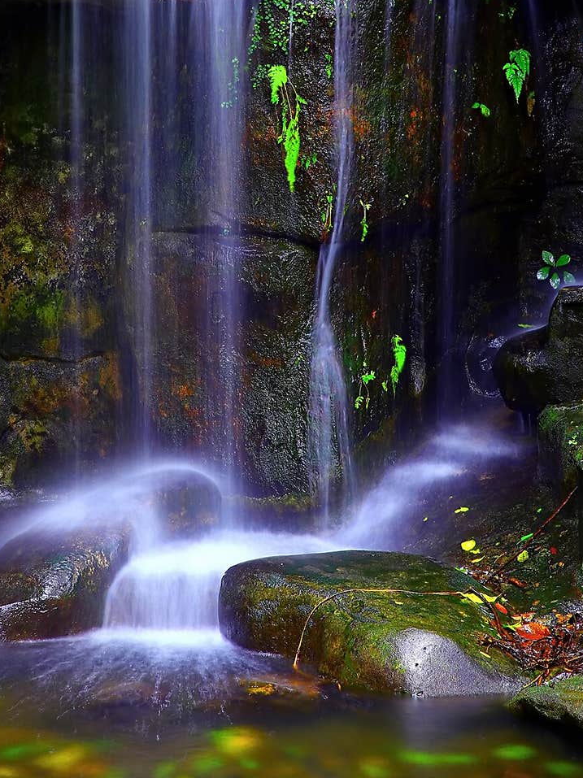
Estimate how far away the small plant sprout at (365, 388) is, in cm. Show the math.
Endpoints: (366, 362), (355, 410)
Actual span ≈ 30.0 cm
Span in the image = √((366 − 355)² + (410 − 362)²) = 49 px
Focal length ≈ 1020 px
Distance = focal length × actual span / span in the image = 1020 × 30.0 / 49 = 624.5 cm
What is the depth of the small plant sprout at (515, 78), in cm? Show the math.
Endpoints: (530, 53), (515, 98)
Actual span ≈ 33.0 cm
Span in the image = √((530 − 515)² + (98 − 53)²) = 47 px
Distance = focal length × actual span / span in the image = 1020 × 33.0 / 47 = 716.2 cm
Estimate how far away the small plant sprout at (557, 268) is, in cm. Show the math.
Endpoints: (554, 254), (554, 290)
Actual span ≈ 27.3 cm
Span in the image = 290 − 254 = 36 px
Distance = focal length × actual span / span in the image = 1020 × 27.3 / 36 = 773.5 cm
